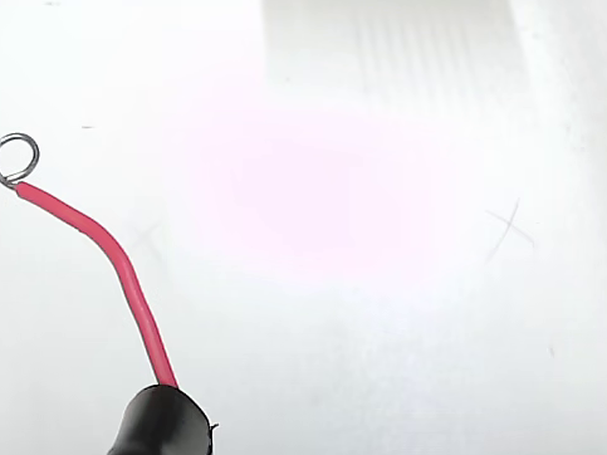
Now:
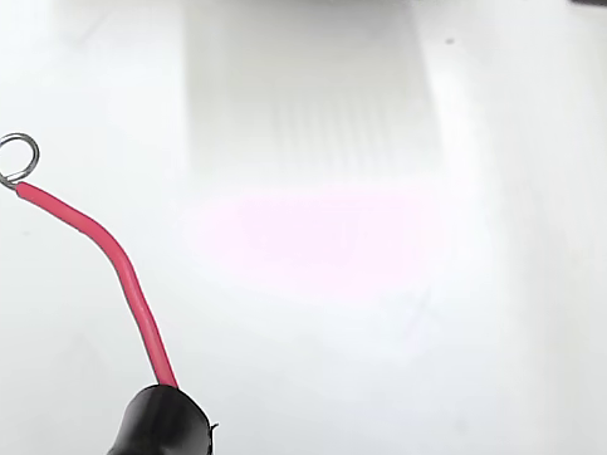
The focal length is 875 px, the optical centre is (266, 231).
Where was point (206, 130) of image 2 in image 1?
[285, 47]
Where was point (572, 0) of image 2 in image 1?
out of view
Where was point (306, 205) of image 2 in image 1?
[390, 124]
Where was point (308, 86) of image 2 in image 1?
[389, 8]
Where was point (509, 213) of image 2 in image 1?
[597, 142]
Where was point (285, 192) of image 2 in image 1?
[369, 111]
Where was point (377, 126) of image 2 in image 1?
[461, 50]
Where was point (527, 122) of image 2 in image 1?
out of view
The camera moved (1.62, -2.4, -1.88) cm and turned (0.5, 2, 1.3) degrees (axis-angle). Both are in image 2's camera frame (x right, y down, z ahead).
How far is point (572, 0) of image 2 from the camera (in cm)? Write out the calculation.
Same point in image 1: out of view, so can't triangulate
Estimated depth ≈ 33.9 cm
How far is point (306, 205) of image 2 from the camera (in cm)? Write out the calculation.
Same point in image 1: (390, 124)
Lens distortion: small
With the camera's turn undone = (390, 124) rotated by (-0.5, -2, -1.3) degrees = (357, 130)
Disparity in y = 130 - 205 = -75 px
Pixels from centre = 130 - 231 = -101 px
Depth = (focal length × move down - pixels from centre × move ahead) / disparity = (875 × (-2.4) - (-101) × (-1.88)) / (-75) = (-2100 - 189.88) / (-75) = -2289.88 / (-75) = 30.5 cm
